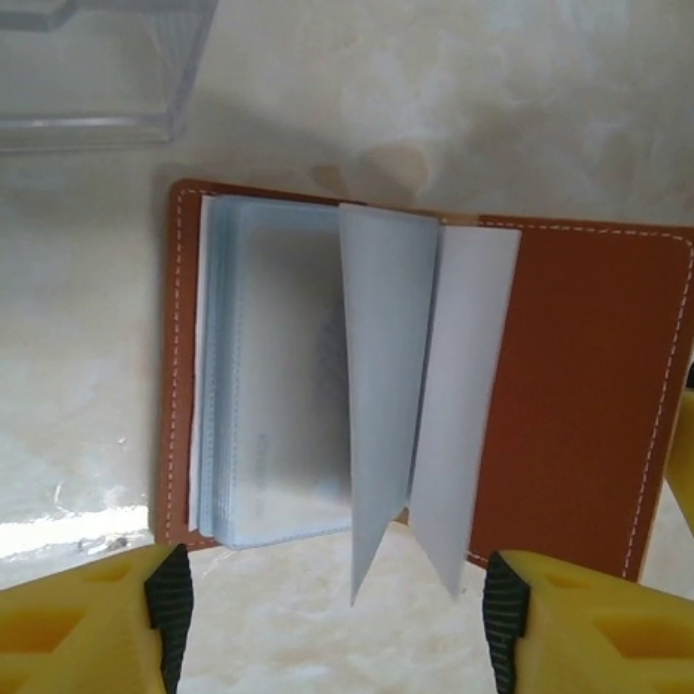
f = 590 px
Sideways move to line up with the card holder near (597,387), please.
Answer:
0.065 metres right.
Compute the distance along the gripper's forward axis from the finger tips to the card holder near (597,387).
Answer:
0.060 metres.
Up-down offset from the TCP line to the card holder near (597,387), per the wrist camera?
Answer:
0.002 metres up.
